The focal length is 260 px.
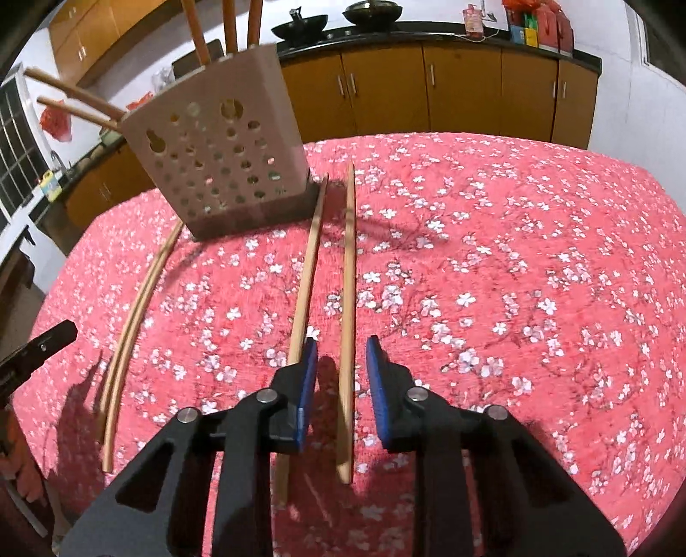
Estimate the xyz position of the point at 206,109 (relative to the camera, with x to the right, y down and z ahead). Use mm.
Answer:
(-90, -112, 132)

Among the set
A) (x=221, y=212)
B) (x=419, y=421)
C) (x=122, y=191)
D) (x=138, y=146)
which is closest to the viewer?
(x=419, y=421)

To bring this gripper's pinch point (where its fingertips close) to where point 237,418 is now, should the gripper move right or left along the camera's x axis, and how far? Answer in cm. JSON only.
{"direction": "left", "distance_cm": 3.2}

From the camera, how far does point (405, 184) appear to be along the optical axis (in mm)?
221

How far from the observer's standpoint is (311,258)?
177mm

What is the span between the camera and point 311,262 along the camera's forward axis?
0.17 meters

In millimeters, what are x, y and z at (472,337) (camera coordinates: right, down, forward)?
(68, 31, 126)

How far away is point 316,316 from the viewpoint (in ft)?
0.50

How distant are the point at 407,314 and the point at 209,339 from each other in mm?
126

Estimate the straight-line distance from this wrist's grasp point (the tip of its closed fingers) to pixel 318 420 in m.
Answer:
0.04

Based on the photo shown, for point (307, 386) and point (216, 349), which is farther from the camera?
point (216, 349)

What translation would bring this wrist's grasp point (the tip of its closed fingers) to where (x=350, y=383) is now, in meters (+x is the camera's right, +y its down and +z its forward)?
(0.003, 0.015, -0.006)

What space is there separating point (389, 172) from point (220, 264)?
17.4cm

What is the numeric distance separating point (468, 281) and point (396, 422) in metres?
0.11

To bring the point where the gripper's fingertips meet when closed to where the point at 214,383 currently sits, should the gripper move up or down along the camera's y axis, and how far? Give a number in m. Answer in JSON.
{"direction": "down", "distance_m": 0.026}

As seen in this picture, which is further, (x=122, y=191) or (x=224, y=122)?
(x=122, y=191)

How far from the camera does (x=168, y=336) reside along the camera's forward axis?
0.537 ft

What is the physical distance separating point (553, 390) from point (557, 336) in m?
0.03

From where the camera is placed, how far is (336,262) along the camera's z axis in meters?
0.18

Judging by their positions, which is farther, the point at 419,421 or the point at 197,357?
the point at 197,357

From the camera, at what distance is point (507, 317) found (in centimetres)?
12.7

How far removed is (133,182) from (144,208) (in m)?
1.59

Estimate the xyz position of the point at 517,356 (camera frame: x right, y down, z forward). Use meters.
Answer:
(0.091, 0.041, 0.113)

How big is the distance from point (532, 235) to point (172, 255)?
1.053 ft

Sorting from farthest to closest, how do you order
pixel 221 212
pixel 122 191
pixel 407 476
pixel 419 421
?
1. pixel 122 191
2. pixel 221 212
3. pixel 407 476
4. pixel 419 421

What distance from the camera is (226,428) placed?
0.206ft

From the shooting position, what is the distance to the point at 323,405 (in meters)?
0.12
